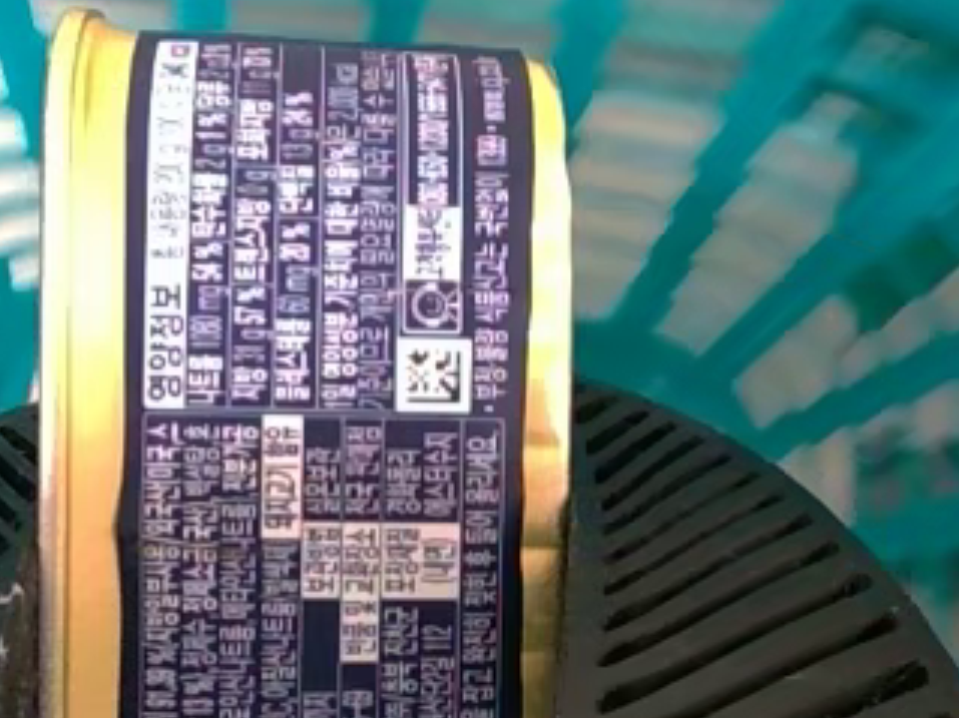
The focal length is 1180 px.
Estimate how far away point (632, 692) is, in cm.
9.0
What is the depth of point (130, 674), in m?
0.105
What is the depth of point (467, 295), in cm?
10.9
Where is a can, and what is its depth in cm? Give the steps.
Pixel: (311, 277)
Edges: (42, 483), (565, 486)
Size in pixels = sqrt((565 - 42)^2 + (486 - 483)^2) = 523 px
Actual size: about 4.7 cm
Depth = focal length * actual size / size in pixels = 1180 * 4.7 / 523 = 10.6 cm
